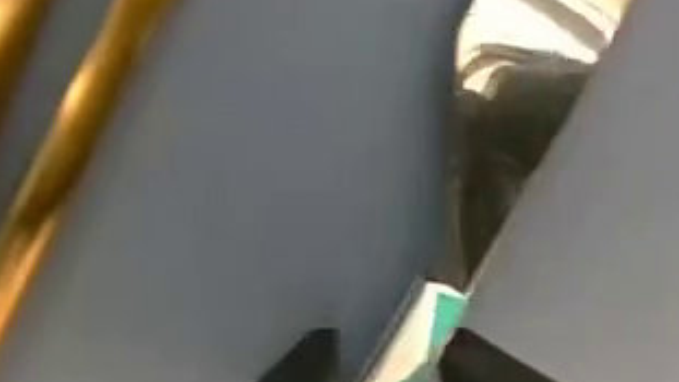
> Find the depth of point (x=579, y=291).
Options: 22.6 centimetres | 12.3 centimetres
12.3 centimetres
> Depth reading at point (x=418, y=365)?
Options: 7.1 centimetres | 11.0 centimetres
11.0 centimetres
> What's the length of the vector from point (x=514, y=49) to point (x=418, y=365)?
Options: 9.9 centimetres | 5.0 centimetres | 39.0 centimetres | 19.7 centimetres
5.0 centimetres
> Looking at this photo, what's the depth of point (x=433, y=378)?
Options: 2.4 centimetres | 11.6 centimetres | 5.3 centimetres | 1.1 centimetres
11.6 centimetres
